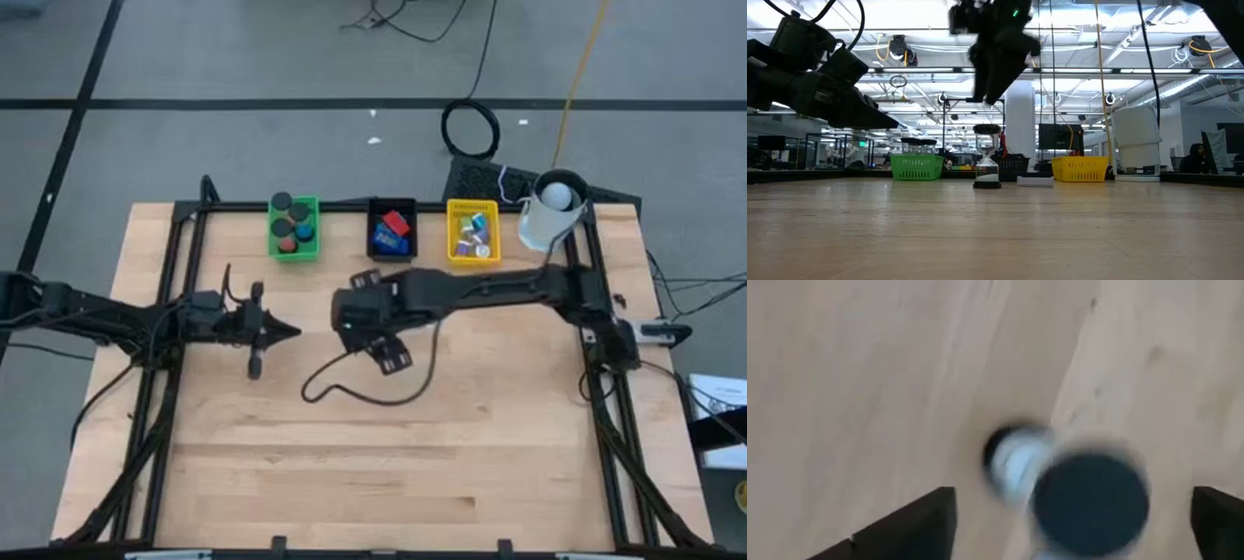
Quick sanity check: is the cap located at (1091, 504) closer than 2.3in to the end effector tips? Yes.
